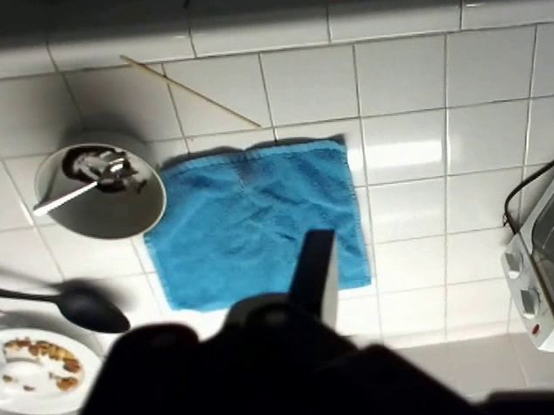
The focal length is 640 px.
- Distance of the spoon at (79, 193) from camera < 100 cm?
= Yes
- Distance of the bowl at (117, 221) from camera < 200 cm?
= Yes
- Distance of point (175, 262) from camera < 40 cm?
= No
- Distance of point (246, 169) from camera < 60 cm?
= No
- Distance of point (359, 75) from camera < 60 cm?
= No
